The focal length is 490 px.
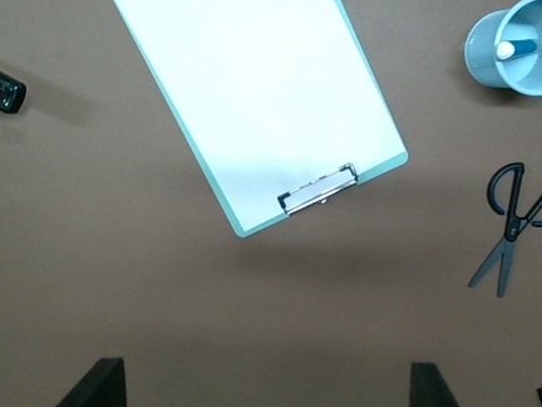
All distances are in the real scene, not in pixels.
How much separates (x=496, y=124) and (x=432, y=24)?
134 millimetres

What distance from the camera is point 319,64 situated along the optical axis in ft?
1.748

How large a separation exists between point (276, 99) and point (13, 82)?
0.297 m

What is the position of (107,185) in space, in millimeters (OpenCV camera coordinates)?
(-193, -22, 589)

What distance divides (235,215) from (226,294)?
103mm

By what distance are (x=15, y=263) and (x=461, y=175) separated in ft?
1.813

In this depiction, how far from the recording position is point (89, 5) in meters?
0.543

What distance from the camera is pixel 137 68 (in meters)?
0.554

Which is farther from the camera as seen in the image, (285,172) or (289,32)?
(285,172)

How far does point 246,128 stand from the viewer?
0.557 meters

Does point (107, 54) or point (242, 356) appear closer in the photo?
point (107, 54)

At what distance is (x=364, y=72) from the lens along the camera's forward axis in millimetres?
530

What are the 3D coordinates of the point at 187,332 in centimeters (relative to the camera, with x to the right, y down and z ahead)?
(-10.5, 16.3, 62.5)

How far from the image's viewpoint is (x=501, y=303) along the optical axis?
57.9cm

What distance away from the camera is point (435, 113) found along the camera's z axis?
0.535 metres

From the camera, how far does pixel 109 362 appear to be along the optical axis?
0.148 m

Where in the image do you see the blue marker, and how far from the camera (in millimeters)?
(508, 49), 405 millimeters

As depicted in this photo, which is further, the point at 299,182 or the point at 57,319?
the point at 57,319
